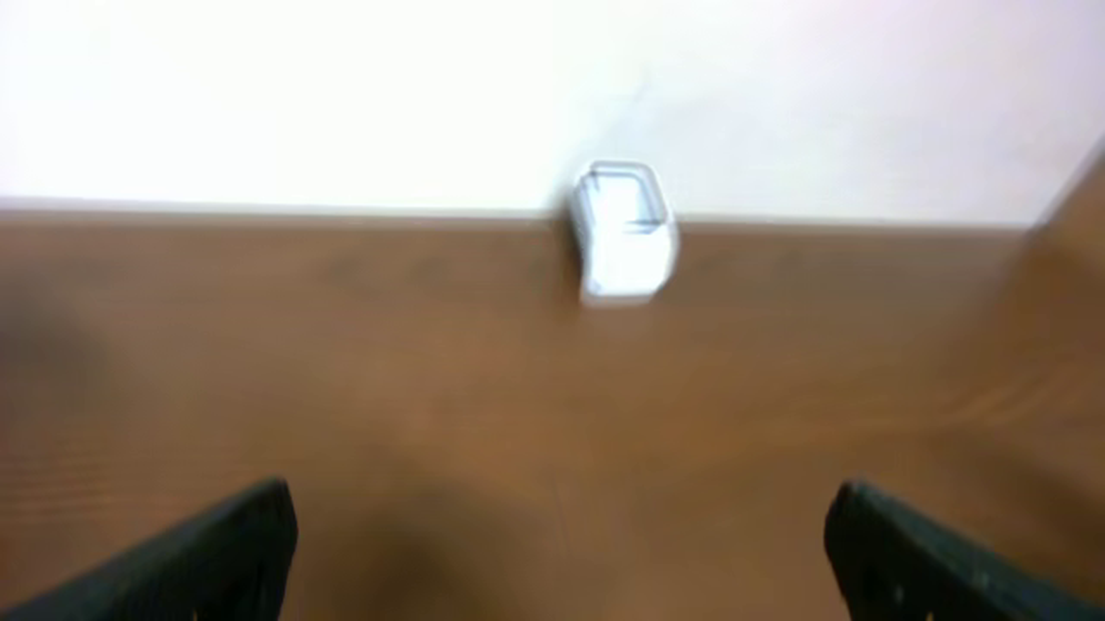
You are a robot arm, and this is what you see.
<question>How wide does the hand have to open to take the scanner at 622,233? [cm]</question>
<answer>About 10.4 cm.</answer>
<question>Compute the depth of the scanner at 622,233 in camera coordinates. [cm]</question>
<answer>About 53.7 cm.</answer>
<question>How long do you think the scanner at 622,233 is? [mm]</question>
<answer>About 150 mm.</answer>
